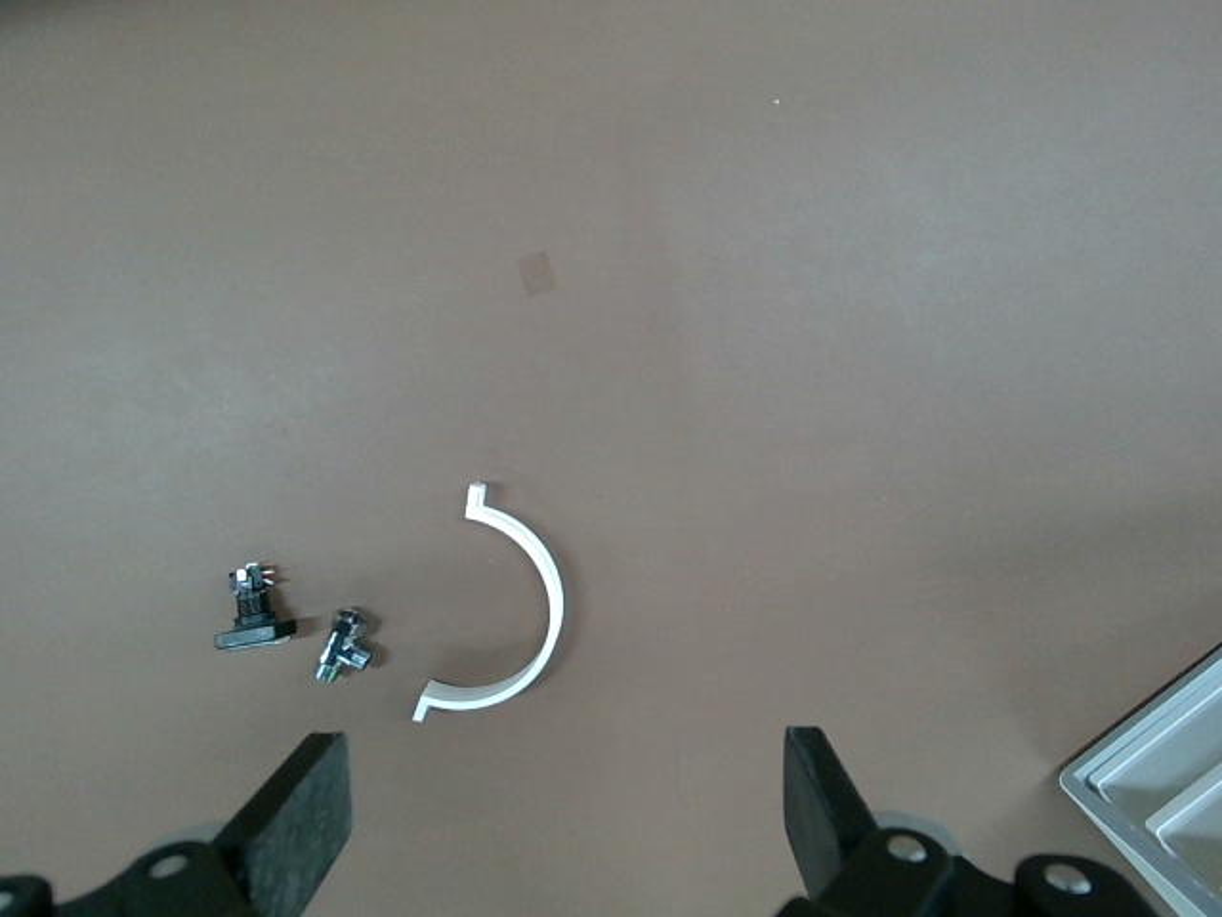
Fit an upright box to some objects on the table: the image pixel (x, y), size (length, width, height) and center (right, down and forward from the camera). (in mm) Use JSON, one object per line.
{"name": "metal pipe fitting", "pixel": [342, 648], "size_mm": [62, 37, 16], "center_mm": [-209, 152, 591]}

